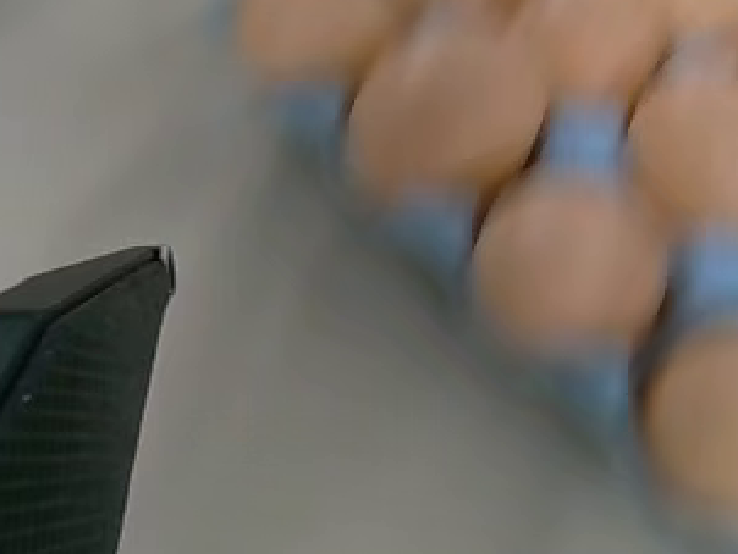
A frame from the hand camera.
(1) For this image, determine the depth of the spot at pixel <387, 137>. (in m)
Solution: 0.213 m.
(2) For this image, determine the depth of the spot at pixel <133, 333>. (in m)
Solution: 0.095 m.
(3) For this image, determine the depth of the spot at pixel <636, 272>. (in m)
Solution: 0.199 m.
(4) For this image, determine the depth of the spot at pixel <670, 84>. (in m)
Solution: 0.230 m.
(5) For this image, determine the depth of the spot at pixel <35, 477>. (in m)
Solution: 0.072 m.
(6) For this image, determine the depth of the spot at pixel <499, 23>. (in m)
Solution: 0.237 m.
